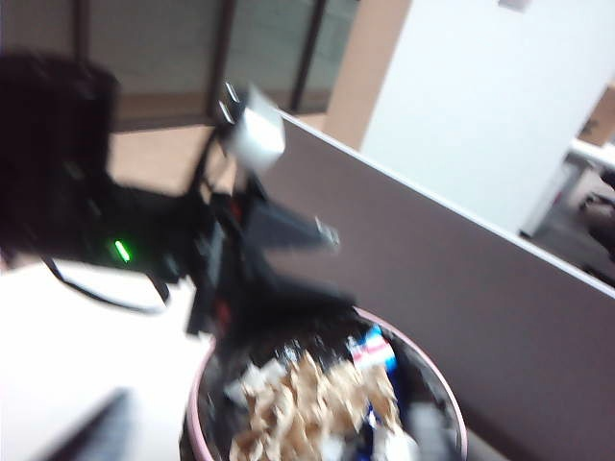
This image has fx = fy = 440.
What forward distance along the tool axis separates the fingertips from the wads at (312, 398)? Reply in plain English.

About 6.9 inches, forward only.

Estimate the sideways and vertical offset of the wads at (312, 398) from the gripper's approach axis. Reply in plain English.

Shift 0.2 inches to the right and 9.1 inches down.

